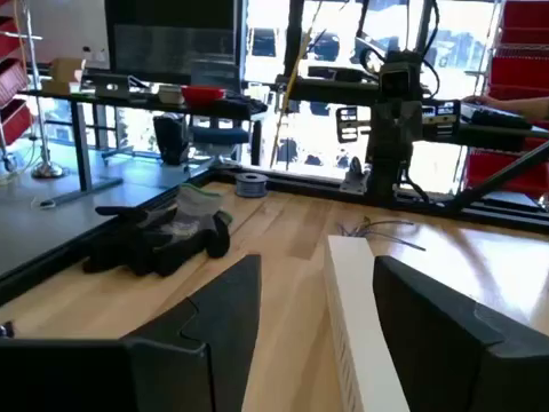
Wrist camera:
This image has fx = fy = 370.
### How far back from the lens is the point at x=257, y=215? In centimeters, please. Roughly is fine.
65 cm

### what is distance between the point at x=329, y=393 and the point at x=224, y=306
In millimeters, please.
265 mm

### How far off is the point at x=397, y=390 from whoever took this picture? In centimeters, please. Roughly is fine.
24 cm

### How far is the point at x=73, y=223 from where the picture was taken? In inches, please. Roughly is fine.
117 in

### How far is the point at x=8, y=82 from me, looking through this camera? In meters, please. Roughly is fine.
3.72 m

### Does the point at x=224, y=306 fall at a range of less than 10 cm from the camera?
yes

